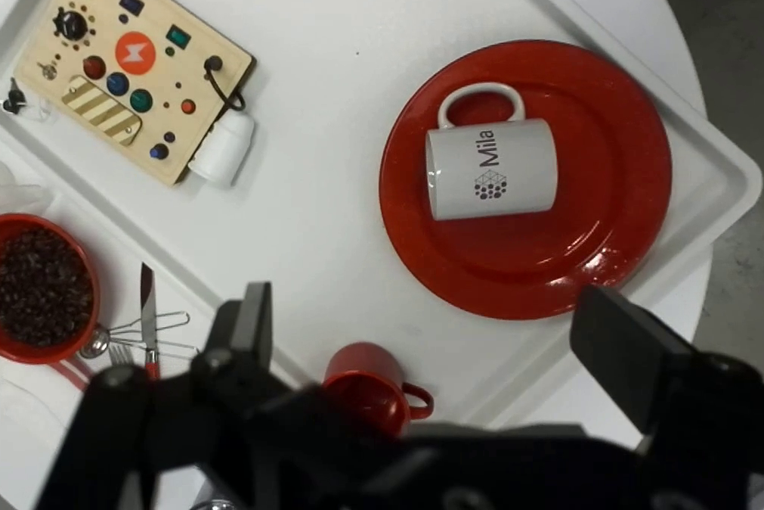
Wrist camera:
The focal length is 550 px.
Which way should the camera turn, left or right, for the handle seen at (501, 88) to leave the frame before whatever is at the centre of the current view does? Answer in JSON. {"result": "left"}
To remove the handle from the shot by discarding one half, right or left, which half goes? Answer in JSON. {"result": "right"}
